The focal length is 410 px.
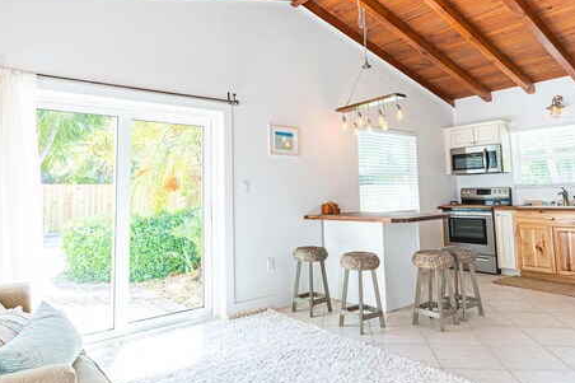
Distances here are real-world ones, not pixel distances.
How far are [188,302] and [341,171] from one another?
2282 mm

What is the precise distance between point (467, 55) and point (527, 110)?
4.22 ft

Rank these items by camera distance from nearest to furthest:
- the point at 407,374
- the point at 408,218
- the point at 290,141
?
the point at 407,374
the point at 408,218
the point at 290,141

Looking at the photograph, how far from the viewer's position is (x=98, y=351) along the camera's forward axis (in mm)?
3280

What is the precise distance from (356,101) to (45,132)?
3.50 metres

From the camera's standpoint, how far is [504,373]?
8.76 ft

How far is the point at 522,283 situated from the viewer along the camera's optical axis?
4.95 meters

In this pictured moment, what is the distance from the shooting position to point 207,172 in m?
4.13

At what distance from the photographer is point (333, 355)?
300 centimetres

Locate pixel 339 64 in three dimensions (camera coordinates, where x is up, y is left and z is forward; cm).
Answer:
(161, -65, 503)

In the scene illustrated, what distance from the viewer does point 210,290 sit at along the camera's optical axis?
4.11 metres

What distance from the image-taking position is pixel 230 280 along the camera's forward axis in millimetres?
4054

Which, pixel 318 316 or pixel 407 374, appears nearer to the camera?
pixel 407 374

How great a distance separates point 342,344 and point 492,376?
104cm

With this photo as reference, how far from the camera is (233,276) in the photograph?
4.07 meters

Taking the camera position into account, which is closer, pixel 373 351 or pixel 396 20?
pixel 373 351

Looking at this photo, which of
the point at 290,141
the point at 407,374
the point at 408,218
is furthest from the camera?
the point at 290,141

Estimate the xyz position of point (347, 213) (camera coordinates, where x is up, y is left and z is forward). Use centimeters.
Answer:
(-25, -72, 483)

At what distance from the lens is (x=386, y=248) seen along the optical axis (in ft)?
12.9

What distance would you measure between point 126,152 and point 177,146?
49cm

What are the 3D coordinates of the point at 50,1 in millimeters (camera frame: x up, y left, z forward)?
(1517, 1892, 3199)

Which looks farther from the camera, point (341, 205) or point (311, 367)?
point (341, 205)

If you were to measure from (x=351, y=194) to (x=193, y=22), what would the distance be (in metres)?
2.67
